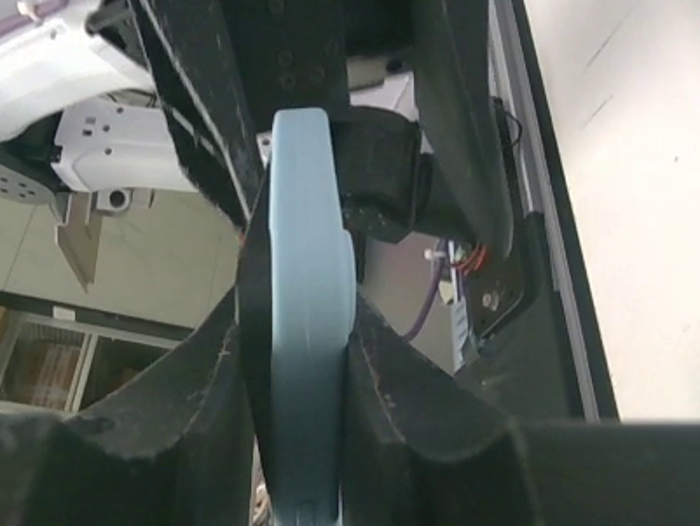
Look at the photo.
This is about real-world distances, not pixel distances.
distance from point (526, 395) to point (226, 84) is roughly 335 millimeters
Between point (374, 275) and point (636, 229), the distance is 449 millimeters.
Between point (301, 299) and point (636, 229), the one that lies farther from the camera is point (636, 229).
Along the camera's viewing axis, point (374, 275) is 806 millimeters out.
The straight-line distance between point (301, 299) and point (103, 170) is 414 millimeters.
